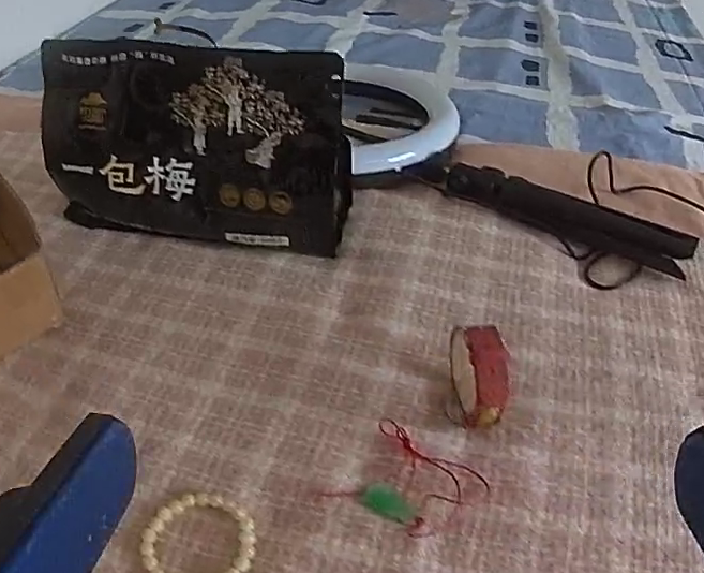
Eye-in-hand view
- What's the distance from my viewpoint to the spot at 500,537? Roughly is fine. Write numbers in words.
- Thirty-two centimetres
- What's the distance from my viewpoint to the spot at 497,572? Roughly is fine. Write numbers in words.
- Thirty centimetres
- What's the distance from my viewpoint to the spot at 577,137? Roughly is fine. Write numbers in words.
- Sixty-six centimetres
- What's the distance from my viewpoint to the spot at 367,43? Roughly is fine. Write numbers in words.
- Eighty-five centimetres
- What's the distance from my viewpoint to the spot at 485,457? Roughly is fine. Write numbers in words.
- Thirty-five centimetres
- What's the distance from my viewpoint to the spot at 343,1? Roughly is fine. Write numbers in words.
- Ninety-nine centimetres
